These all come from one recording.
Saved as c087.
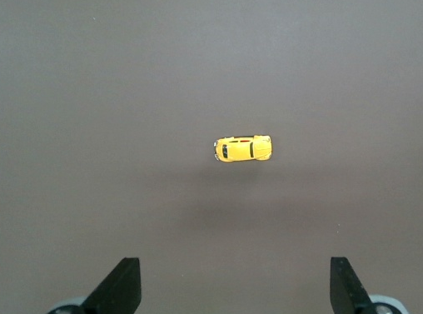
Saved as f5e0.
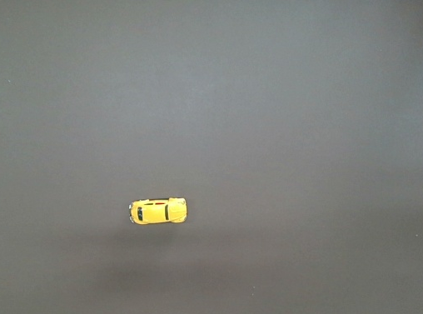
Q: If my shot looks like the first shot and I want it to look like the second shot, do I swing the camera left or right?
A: Right.
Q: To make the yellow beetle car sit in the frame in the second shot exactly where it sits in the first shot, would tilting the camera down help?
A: Yes.
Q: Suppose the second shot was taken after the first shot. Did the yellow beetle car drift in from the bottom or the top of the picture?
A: The top.
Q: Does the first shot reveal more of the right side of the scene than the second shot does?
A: No.
